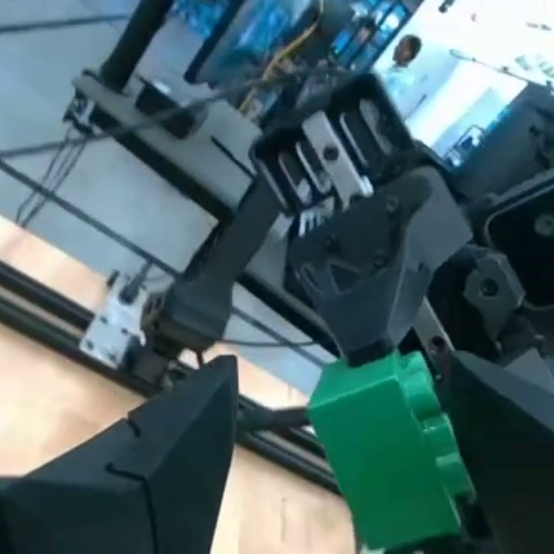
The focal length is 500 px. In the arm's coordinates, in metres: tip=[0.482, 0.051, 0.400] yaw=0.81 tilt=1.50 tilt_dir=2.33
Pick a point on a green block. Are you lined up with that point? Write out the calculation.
Green block: at (382, 423)
Going straight down, the gripper lands at: (337, 368)
Error right in the picture ≈ 0.008 m
Error up in the picture ≈ -0.014 m
Picture right, in the arm's axes = (cos(yaw), sin(yaw)) = (cos(0.81), sin(0.81)) = (0.689, 0.724)
Picture up, in the arm's axes = (-sin(yaw), cos(yaw)) = (-0.724, 0.689)
Move = error right × picture right + error up × picture up = 0.008 × (0.689, 0.724) + (-0.014) × (-0.724, 0.689) = (0.016, -0.004) m
New position = tip + move = (0.482, 0.051) + (0.016, -0.004) = (0.498, 0.047) m
Length of the move = √(0.016² + (-0.004)²) = 0.016 m
Lined up (within 0.02 m)? 0.016 < 0.02, so yes
